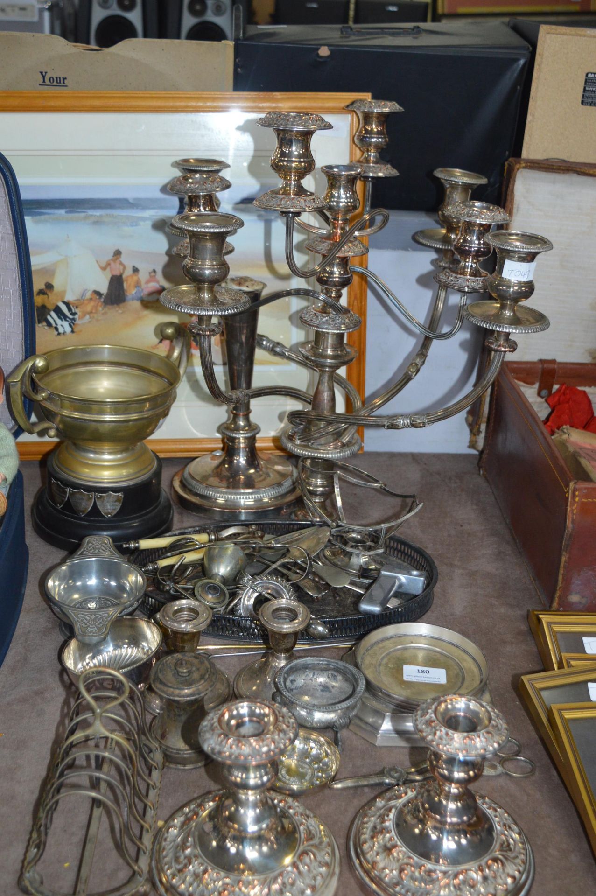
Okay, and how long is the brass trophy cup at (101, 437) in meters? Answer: Approximately 0.19 meters
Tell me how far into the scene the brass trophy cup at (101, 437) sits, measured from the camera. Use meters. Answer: Approximately 1.26 meters
